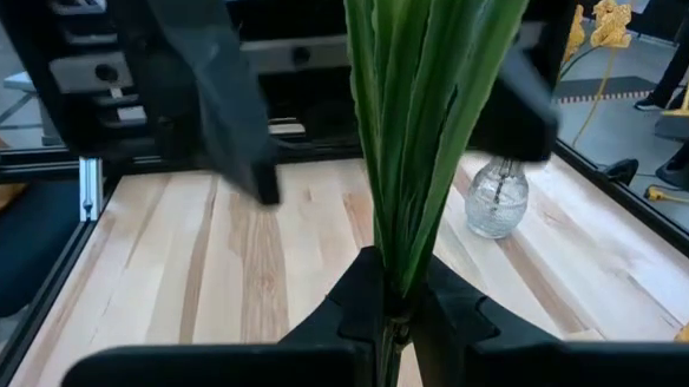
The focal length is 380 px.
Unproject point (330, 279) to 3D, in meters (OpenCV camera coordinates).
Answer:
(-0.015, 0.096, 0.432)

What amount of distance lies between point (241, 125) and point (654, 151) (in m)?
3.348

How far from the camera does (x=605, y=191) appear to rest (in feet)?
1.891

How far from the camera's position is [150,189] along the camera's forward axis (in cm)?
57.7

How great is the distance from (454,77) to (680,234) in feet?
1.883

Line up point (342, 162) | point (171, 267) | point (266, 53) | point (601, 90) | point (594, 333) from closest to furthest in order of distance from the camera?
point (266, 53) < point (594, 333) < point (171, 267) < point (342, 162) < point (601, 90)

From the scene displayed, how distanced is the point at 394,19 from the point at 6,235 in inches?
45.30

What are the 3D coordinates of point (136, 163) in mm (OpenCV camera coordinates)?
(-323, -46, 606)

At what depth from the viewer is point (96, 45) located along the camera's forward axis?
0.427 feet

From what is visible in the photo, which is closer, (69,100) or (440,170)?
(440,170)

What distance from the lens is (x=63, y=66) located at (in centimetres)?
12.6

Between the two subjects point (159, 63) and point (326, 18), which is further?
point (326, 18)

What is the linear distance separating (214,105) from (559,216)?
1.813 feet

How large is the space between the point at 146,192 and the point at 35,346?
255 mm

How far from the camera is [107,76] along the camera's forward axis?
0.132m

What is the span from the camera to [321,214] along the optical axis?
1.741ft

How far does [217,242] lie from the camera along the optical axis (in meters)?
0.480

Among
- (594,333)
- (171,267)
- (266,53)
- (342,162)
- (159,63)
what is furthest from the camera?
(342,162)

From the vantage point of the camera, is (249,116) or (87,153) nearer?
(249,116)

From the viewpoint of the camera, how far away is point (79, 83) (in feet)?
0.424

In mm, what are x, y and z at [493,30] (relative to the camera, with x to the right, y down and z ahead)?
(28, -30, 71)

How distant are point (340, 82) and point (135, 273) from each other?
1.289 ft

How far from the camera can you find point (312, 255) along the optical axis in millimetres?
463
